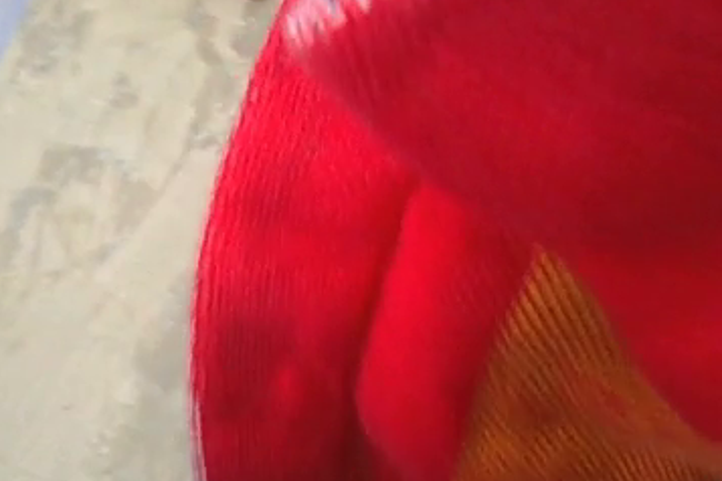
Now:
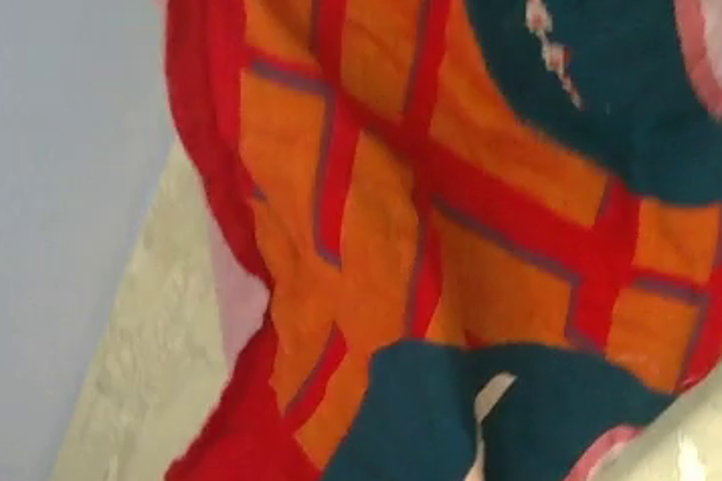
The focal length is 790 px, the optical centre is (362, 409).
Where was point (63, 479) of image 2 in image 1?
out of view
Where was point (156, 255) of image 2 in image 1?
out of view
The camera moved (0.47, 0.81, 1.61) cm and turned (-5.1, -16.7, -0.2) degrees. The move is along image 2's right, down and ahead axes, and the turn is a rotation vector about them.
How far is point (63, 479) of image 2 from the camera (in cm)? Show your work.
Match in image 1: out of view, so can't triangulate
Depth by eye: about 67.6 cm
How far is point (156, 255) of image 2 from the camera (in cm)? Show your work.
Match in image 1: out of view, so can't triangulate
Depth by eye: about 62.1 cm
